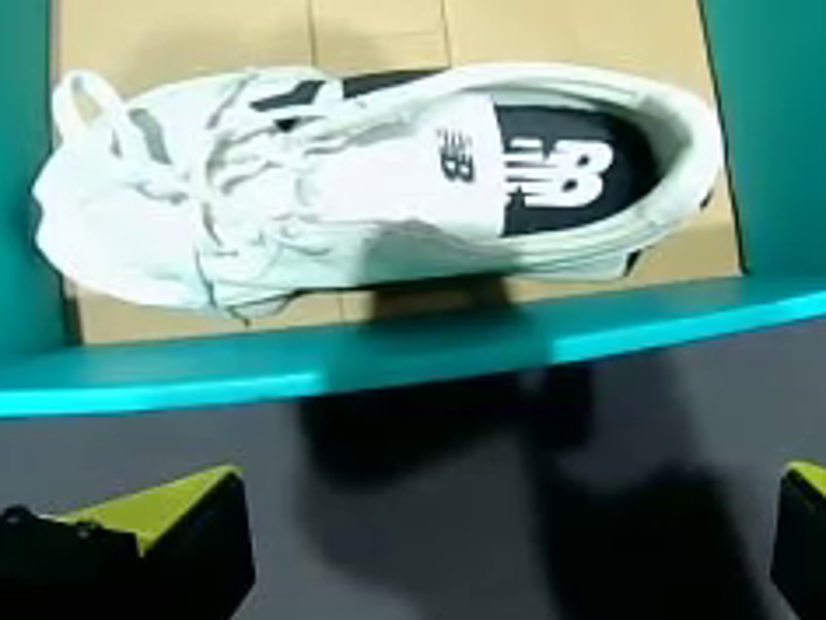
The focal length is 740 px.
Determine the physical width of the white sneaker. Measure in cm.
In reality, the white sneaker is 7.5 centimetres wide.

